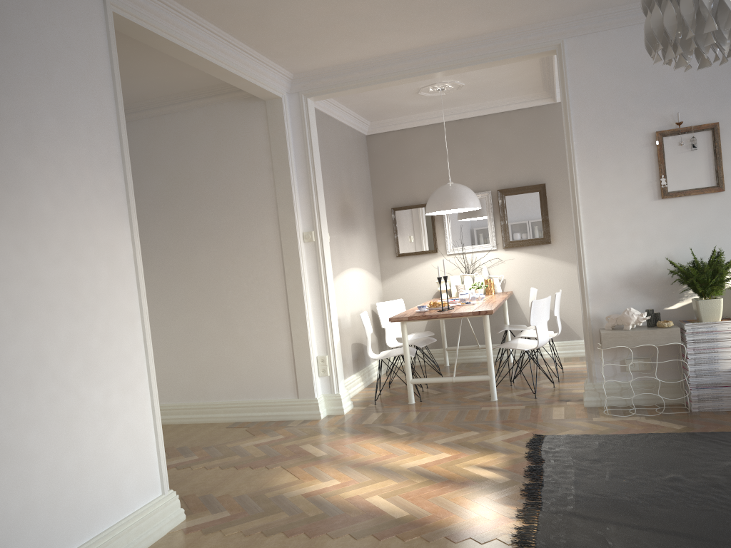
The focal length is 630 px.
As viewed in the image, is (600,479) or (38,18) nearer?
(38,18)

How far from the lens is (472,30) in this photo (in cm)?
451

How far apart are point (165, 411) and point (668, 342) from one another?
4.08 m

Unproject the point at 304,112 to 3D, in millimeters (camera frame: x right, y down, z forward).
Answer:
(-498, -1401, 5165)

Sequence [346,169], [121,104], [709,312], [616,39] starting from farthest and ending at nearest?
[346,169], [616,39], [709,312], [121,104]

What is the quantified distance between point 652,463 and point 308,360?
270 cm

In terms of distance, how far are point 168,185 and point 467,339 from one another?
3552 millimetres

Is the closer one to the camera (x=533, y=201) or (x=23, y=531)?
(x=23, y=531)

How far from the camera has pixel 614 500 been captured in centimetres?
292

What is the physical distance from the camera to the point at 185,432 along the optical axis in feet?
17.0

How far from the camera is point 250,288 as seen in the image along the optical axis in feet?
17.3

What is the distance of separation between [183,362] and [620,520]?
3.89m

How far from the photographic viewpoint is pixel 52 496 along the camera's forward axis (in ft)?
8.32

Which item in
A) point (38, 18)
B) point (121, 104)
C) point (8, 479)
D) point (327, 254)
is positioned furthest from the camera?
point (327, 254)

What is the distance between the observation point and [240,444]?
4.61 meters

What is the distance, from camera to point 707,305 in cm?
416

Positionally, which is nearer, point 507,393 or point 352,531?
point 352,531

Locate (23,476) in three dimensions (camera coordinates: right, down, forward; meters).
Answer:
(-1.31, 0.73, 2.41)

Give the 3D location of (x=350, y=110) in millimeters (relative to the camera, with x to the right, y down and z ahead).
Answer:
(-156, -1765, 6428)

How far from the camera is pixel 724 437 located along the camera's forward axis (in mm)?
3641

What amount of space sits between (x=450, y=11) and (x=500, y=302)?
251cm

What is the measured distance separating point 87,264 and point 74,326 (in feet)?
0.96

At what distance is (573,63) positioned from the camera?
4.54 meters
